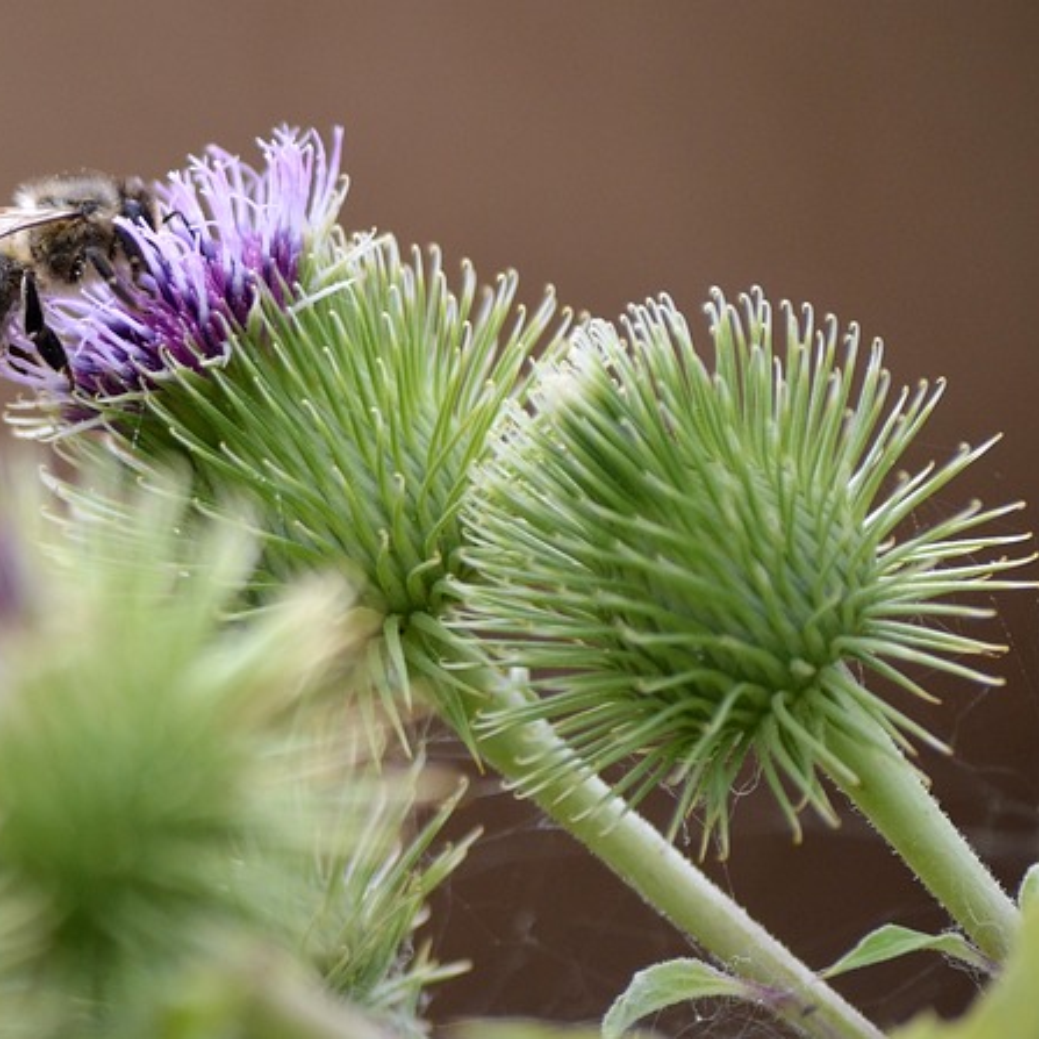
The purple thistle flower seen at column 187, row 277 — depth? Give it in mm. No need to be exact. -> Roughly 134mm.
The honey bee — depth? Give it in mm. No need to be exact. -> Roughly 155mm.
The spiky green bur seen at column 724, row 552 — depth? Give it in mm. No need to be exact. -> Roughly 119mm.
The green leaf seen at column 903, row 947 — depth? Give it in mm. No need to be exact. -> Roughly 113mm.
